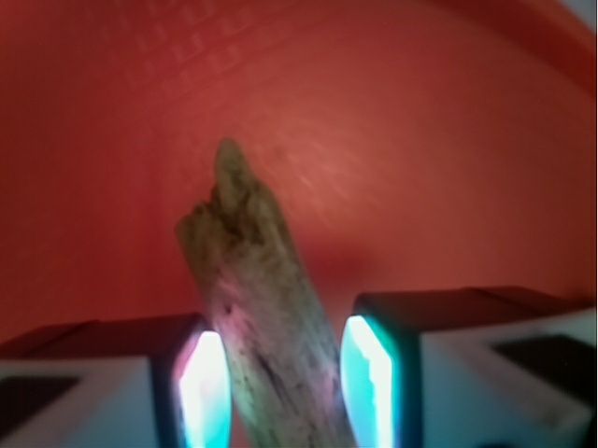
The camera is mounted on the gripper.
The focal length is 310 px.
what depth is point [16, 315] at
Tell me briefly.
Looks like 13.1 centimeters.
